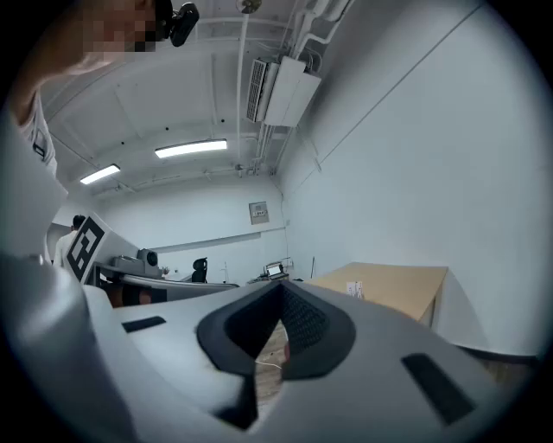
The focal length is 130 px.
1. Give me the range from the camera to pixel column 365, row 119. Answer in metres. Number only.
0.903
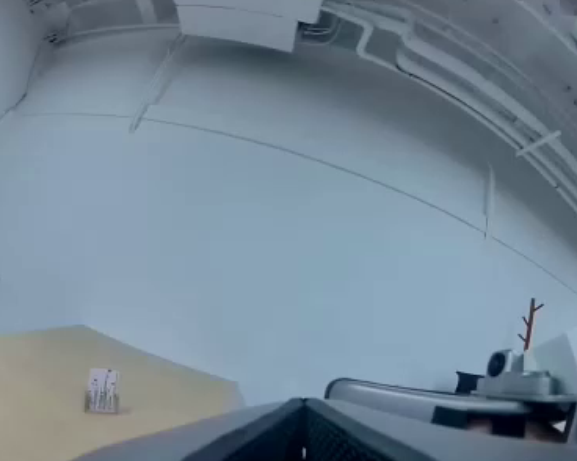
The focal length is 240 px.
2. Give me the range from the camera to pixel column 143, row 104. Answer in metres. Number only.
1.438
